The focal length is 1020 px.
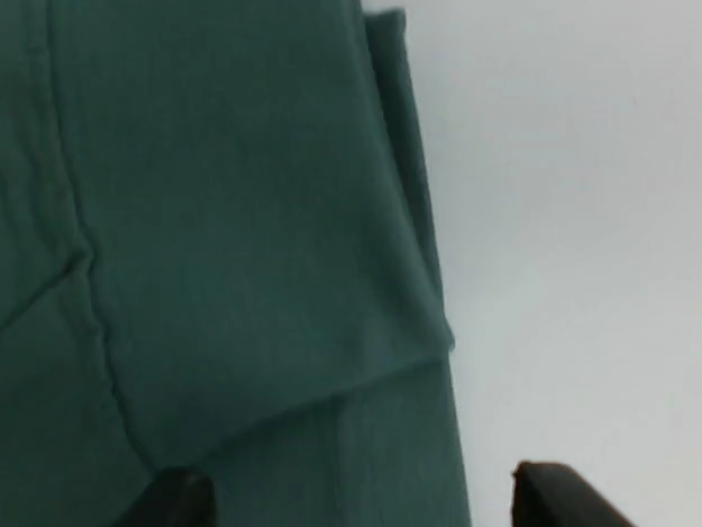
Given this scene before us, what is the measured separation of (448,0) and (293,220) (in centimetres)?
4.7

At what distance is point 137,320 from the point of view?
168mm

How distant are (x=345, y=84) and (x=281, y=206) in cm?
2.3

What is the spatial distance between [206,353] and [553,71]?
75 millimetres

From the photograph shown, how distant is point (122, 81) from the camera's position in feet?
0.580

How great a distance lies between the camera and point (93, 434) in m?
0.171

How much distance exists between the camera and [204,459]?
0.169 metres

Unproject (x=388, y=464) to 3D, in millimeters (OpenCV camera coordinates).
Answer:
(6, 33, 166)

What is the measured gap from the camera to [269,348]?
166mm

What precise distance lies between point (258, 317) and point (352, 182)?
0.089 ft

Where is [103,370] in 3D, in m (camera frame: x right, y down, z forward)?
(-0.041, 0.018, 0.169)

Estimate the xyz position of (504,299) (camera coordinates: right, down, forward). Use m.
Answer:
(0.025, 0.006, 0.169)

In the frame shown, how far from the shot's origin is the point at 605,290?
0.547ft

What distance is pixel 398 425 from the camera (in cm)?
16.7

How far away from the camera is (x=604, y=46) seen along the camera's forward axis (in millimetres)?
172

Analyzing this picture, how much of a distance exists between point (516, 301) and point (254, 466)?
0.168ft

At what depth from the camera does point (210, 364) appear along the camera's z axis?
0.166 m

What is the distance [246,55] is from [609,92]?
0.201 feet
